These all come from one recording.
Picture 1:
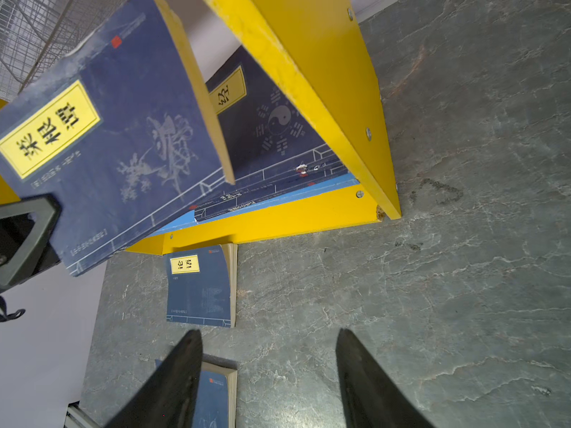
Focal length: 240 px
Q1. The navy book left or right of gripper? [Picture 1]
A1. left

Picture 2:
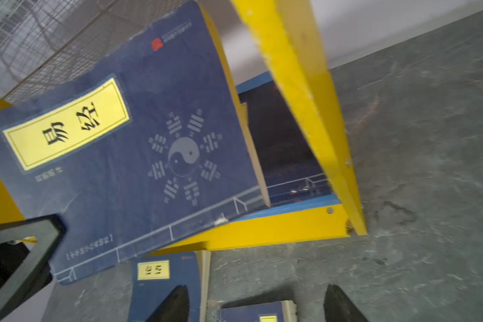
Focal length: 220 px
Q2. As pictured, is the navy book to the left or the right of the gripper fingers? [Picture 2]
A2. left

